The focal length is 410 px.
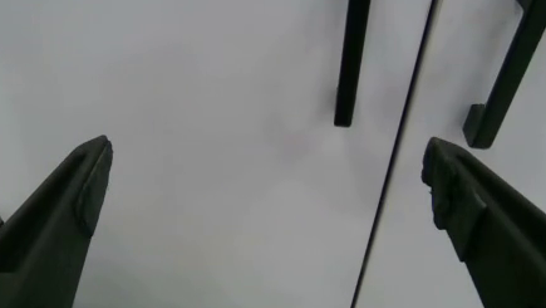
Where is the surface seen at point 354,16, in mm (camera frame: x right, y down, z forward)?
(44, -75, 230)

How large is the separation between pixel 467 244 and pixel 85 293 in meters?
0.467

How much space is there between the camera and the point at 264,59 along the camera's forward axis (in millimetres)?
268

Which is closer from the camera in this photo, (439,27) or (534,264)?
(534,264)

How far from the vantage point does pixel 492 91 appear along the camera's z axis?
0.241 m

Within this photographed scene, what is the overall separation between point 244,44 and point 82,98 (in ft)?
0.443

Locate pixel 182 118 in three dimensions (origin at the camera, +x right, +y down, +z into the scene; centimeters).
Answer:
(-6.8, -2.6, 30.2)

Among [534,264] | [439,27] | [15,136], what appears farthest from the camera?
[15,136]

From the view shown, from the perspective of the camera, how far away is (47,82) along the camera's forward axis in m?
0.298

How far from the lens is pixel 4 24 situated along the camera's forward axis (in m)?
0.274

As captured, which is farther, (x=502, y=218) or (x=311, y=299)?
(x=311, y=299)

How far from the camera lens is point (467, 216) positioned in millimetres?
106

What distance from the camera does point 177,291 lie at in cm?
43.1

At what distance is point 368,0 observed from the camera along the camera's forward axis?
0.737 feet

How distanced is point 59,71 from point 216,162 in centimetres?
13.4

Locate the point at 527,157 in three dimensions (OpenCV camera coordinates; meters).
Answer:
(0.168, 0.003, 0.286)

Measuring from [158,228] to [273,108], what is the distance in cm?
17.1

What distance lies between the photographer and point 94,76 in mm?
290

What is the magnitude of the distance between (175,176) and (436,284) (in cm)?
24.5

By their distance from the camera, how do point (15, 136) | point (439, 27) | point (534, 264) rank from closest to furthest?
point (534, 264)
point (439, 27)
point (15, 136)

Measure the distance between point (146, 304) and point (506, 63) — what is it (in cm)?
41.6

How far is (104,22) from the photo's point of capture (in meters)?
0.265
